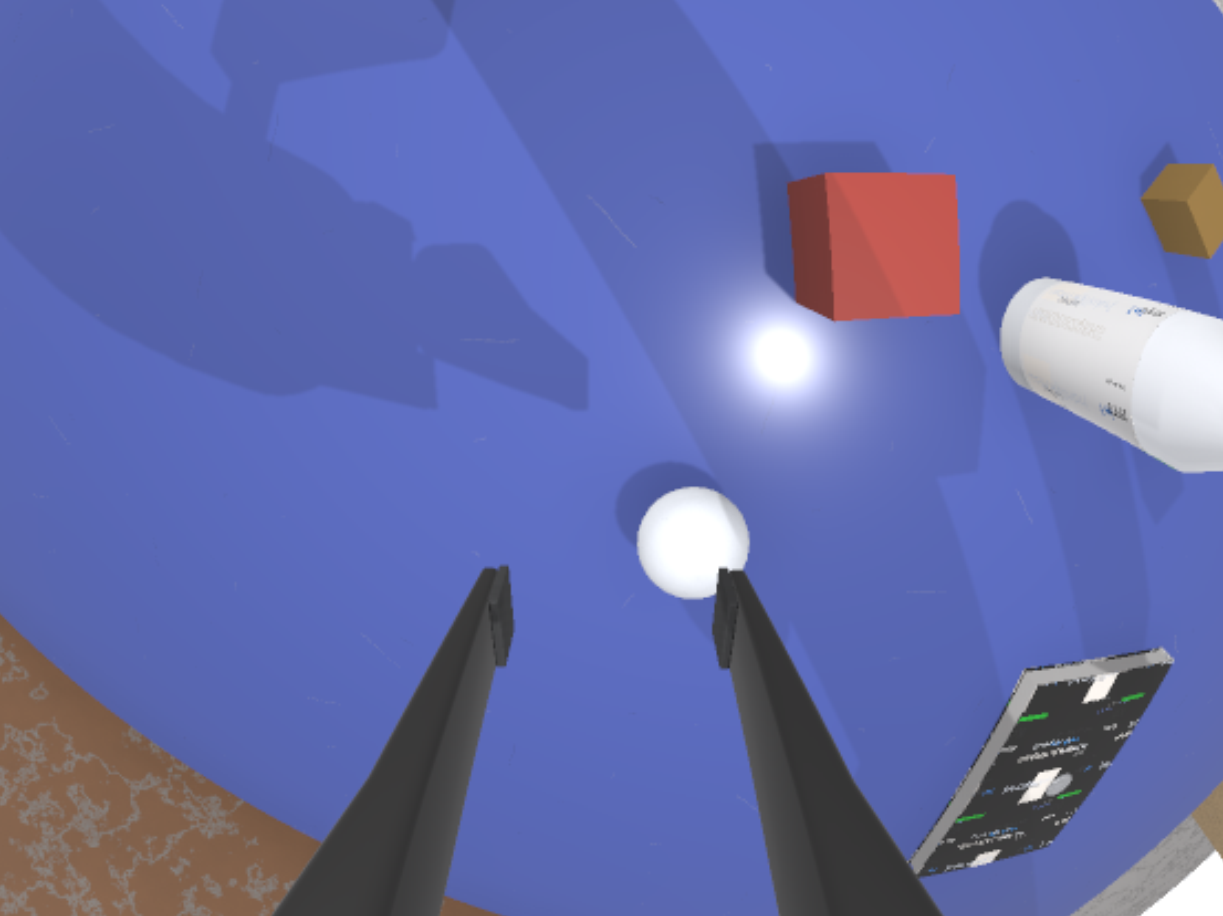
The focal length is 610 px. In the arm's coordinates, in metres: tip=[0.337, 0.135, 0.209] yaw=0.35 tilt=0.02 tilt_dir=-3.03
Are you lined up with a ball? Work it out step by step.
Ball: pixel (691, 540)
Where the gripper would land: (619, 435)
Gap right in the image ≈ 0.026 m
Gap up in the image ≈ -0.024 m
Image right, in the arm's axes = (cos(yaw), sin(yaw)) = (cos(0.35), sin(0.35)) = (0.939, 0.343)
Image up, in the arm's axes = (-sin(yaw), cos(yaw)) = (-0.343, 0.939)
Move = gap right × image right + gap up × image up = 0.026 × (0.939, 0.343) + (-0.024) × (-0.343, 0.939) = (0.033, -0.014) m
New position = tip + move = (0.337, 0.135) + (0.033, -0.014) = (0.370, 0.121) m
Length of the move = √(0.033² + (-0.014)²) = 0.036 m
Lined up (within 0.02 m)? 0.036 ≥ 0.02, so no
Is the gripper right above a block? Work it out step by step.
Block: pixel (876, 244)
Where the gripper would land: (619, 435)
Gap right in the image ≈ 0.079 m
Gap up in the image ≈ 0.079 m
Image right, in the arm's axes = (cos(yaw), sin(yaw)) = (cos(0.35), sin(0.35)) = (0.939, 0.343)
Image up, in the arm's axes = (-sin(yaw), cos(yaw)) = (-0.343, 0.939)
Move = gap right × image right + gap up × image up = 0.079 × (0.939, 0.343) + 0.079 × (-0.343, 0.939) = (0.047, 0.101) m
New position = tip + move = (0.337, 0.135) + (0.047, 0.101) = (0.384, 0.236) m
Length of the move = √(0.047² + 0.101²) = 0.111 m
Lined up (within 0.02 m)? 0.111 ≥ 0.02, so no
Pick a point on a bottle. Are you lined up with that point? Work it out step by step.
Bottle: pixel (1162, 381)
Where the gripper would land: (619, 435)
Gap right in the image ≈ 0.162 m
Gap up in the image ≈ 0.052 m
Image right, in the arm's axes = (cos(yaw), sin(yaw)) = (cos(0.35), sin(0.35)) = (0.939, 0.343)
Image up, in the arm's axes = (-sin(yaw), cos(yaw)) = (-0.343, 0.939)
Move = gap right × image right + gap up × image up = 0.162 × (0.939, 0.343) + 0.052 × (-0.343, 0.939) = (0.134, 0.104) m
New position = tip + move = (0.337, 0.135) + (0.134, 0.104) = (0.471, 0.239) m
Length of the move = √(0.134² + 0.104²) = 0.170 m
Lined up (within 0.02 m)? 0.170 ≥ 0.02, so no
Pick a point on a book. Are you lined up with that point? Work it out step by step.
Book: pixel (1038, 751)
Where the gripper would land: (619, 435)
Gap right in the image ≈ 0.269 m
Gap up in the image ≈ -0.202 m
Image right, in the arm's axes = (cos(yaw), sin(yaw)) = (cos(0.35), sin(0.35)) = (0.939, 0.343)
Image up, in the arm's axes = (-sin(yaw), cos(yaw)) = (-0.343, 0.939)
Move = gap right × image right + gap up × image up = 0.269 × (0.939, 0.343) + (-0.202) × (-0.343, 0.939) = (0.322, -0.097) m
New position = tip + move = (0.337, 0.135) + (0.322, -0.097) = (0.659, 0.038) m
Length of the move = √(0.322² + (-0.097)²) = 0.336 m
Lined up (within 0.02 m)? 0.336 ≥ 0.02, so no
